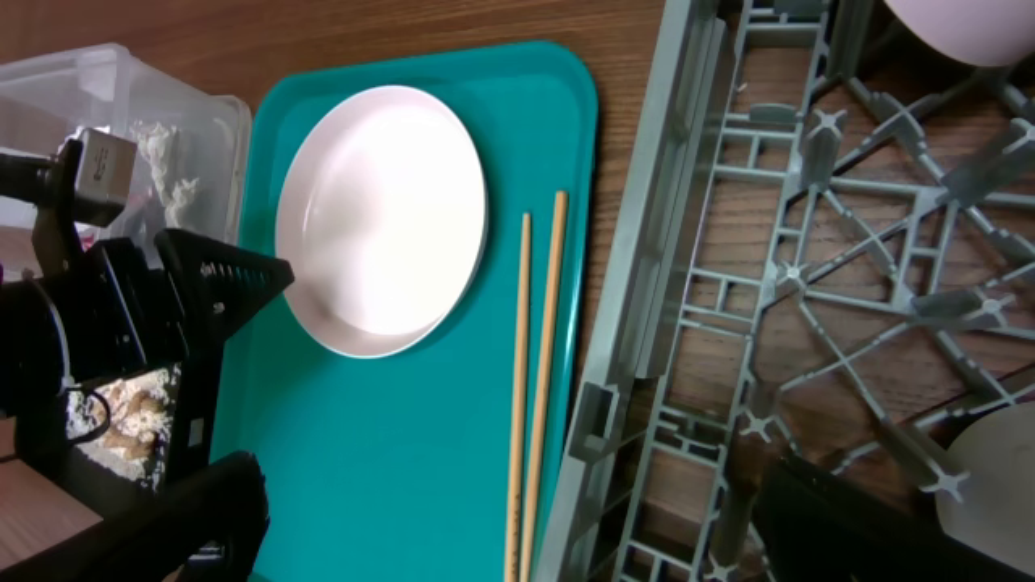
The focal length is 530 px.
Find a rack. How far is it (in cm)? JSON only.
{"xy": [811, 291], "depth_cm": 24.2}
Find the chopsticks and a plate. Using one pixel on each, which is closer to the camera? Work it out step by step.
Chopsticks: pixel (542, 369), depth ≈ 30.3 cm
Plate: pixel (385, 219), depth ≈ 36.7 cm
Comparison: 30.3 < 36.7
Closer to the camera: chopsticks
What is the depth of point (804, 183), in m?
0.237
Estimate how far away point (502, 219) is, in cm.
32.8
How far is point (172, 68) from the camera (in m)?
0.523
